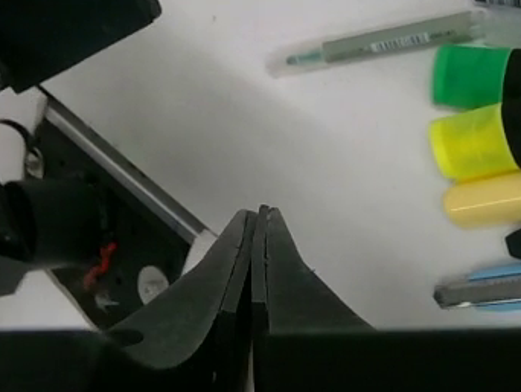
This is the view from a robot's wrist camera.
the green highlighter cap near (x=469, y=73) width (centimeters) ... 2.8
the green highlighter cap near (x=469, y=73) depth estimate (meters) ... 0.245
